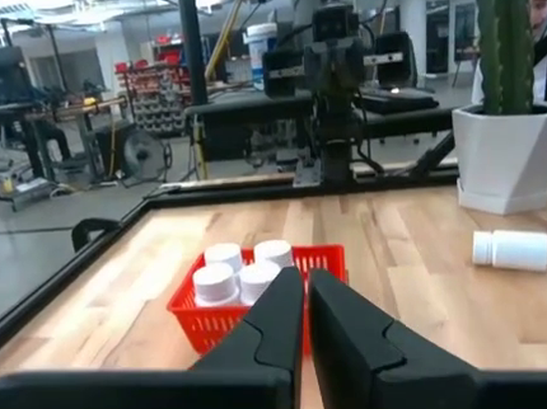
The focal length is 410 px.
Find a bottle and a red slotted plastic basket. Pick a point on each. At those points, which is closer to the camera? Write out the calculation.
Bottle: at (505, 249), depth ≈ 41.1 cm
Red slotted plastic basket: at (207, 323), depth ≈ 33.9 cm
Comparison: 33.9 < 41.1
Answer: red slotted plastic basket
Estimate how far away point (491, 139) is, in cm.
53.3
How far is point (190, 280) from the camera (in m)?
0.38
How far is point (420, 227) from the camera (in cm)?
54.0
